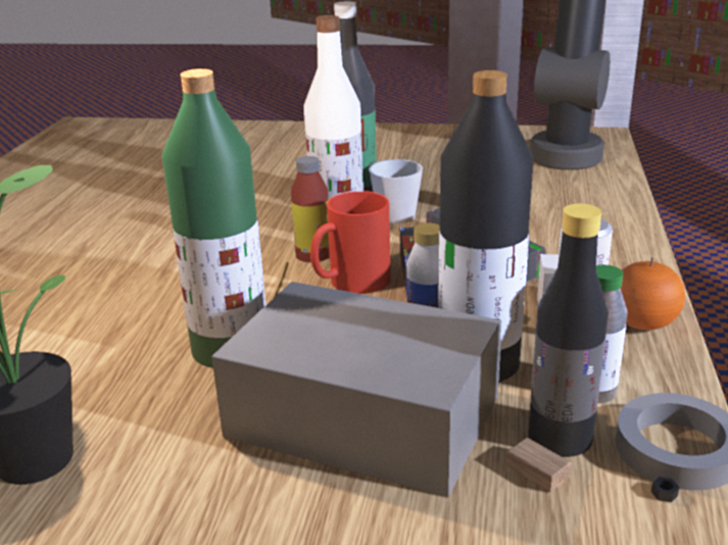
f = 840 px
**Question:** How do point (22, 343) and the nut at pixel (668, 491) compare, which is closer to the camera?
**Answer:** the nut at pixel (668, 491)

**Question:** At what distance from the camera does the block at pixel (538, 464) appear?
**Answer:** 734 mm

**Question:** point (158, 249) or the bottle at pixel (570, 341) nearer to camera
**Answer:** the bottle at pixel (570, 341)

**Question:** i need the depth for point (614, 337)
**Answer:** 805 mm

**Question:** Is point (524, 383) less than 400 mm from the camera? Return a boolean.
**Answer:** false

**Question:** From this vantage point, how far off is point (196, 179)?
**Answer:** 813 mm

**Question:** Guess how far point (531, 417) is from the lens.
**Answer:** 780 mm

